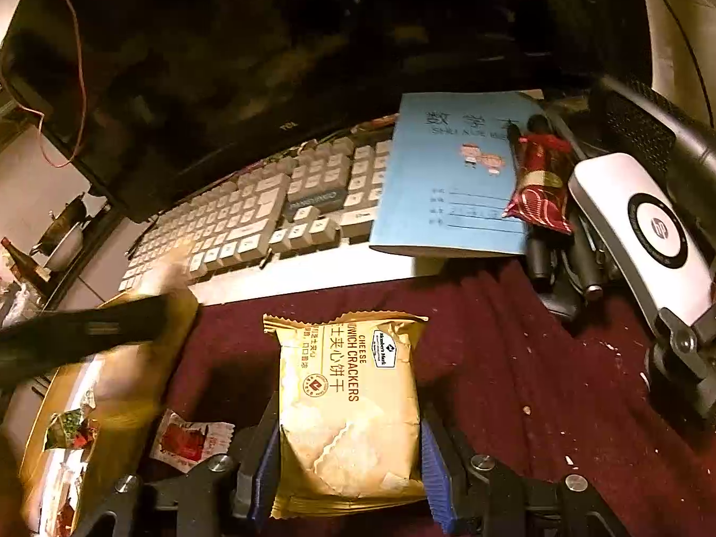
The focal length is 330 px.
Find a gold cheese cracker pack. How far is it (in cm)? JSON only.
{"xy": [348, 408], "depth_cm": 10.4}
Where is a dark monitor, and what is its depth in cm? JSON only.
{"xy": [213, 83], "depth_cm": 24.4}
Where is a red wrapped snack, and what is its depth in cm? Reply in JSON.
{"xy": [540, 184], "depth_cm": 13.2}
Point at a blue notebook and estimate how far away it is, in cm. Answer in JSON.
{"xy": [452, 179], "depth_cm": 18.0}
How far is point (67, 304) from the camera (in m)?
0.801
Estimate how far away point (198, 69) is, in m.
0.229
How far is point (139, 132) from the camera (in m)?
0.296
